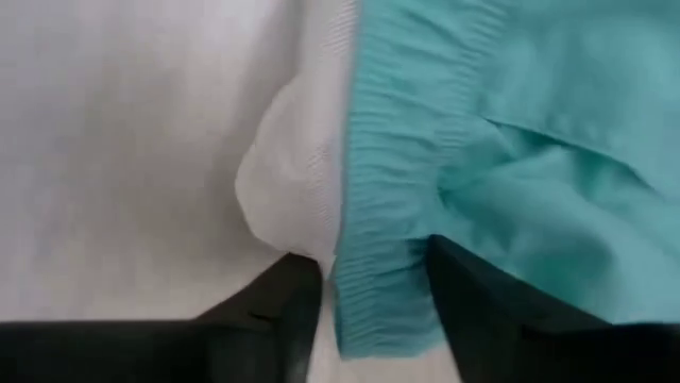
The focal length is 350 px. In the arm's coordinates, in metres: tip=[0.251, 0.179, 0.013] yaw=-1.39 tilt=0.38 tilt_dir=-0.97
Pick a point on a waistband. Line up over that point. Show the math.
Waistband: pixel (378, 245)
Going straight down, the gripper lands at: (374, 252)
Gap right in the image ~ -0.003 m
Gap up in the image ~ 0.006 m
Image right, in the arm's axes = (cos(yaw), sin(yaw)) = (cos(-1.39), sin(-1.39)) = (0.180, -0.984)
Image up, in the arm's axes = (-sin(yaw), cos(yaw)) = (0.984, 0.180)
Move = gap right * image right + gap up * image up = -0.003 * (0.180, -0.984) + 0.006 * (0.984, 0.180) = (0.005, 0.004) m
Target = tip + move = (0.251, 0.179) + (0.005, 0.004) = (0.256, 0.183) m
Length of the move = sqrt(0.005**2 + 0.004**2) = 0.006 m
Lined up already (within 0.02 m)? 0.006 < 0.02, so yes
